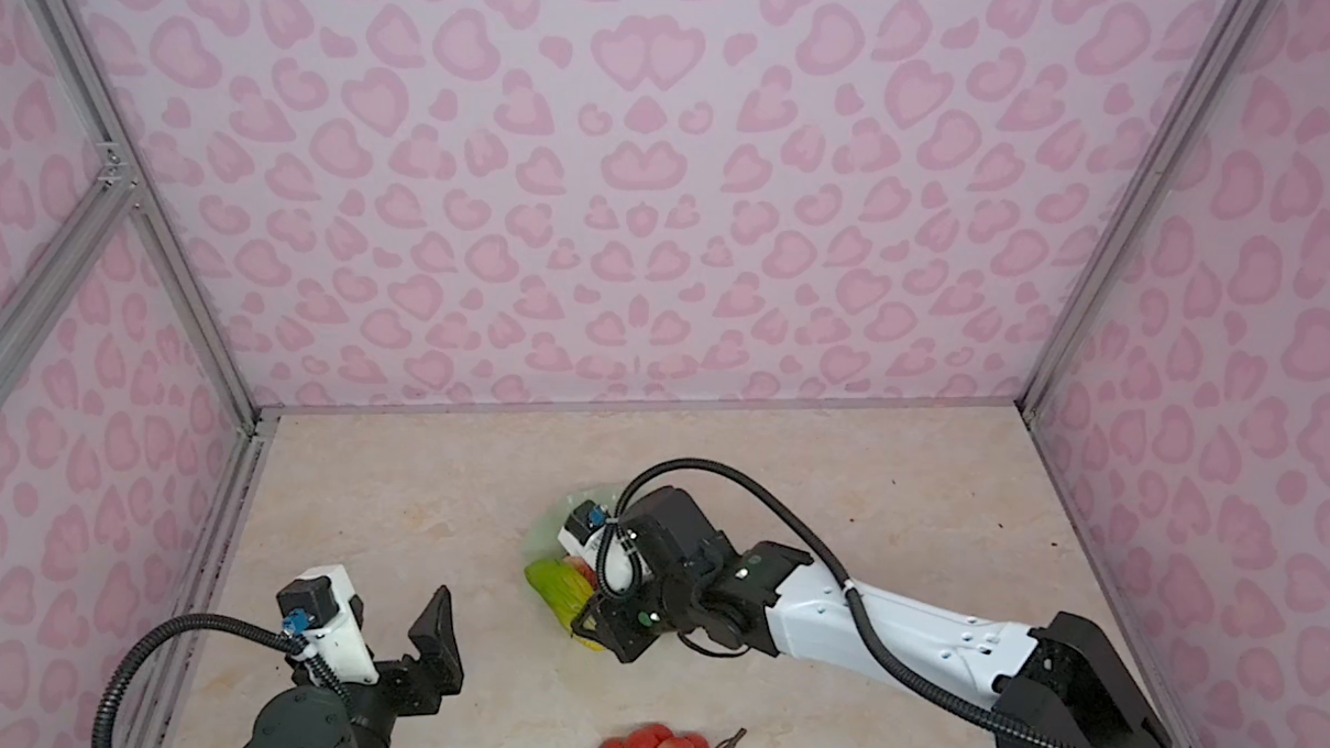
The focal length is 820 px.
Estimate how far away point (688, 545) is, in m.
0.68
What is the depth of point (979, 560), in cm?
106.7
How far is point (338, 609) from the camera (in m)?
0.60
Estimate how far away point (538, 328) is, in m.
1.16
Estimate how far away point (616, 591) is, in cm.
76.0
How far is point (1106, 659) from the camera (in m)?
0.50
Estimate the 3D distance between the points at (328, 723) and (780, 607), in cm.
32.2
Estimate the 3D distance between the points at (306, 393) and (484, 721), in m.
0.60
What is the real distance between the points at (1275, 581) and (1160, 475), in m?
0.20
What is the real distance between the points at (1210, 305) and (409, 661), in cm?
94.5
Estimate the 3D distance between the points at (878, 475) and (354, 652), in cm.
80.8
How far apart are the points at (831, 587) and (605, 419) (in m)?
0.67
